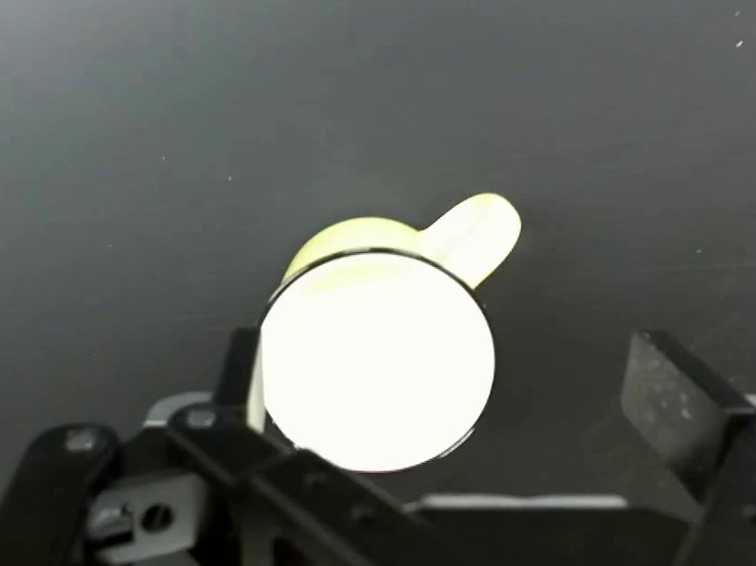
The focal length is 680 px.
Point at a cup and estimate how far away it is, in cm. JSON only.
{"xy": [375, 361], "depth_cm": 25.2}
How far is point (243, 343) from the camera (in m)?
0.146
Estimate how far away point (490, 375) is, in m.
0.250
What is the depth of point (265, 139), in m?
0.319
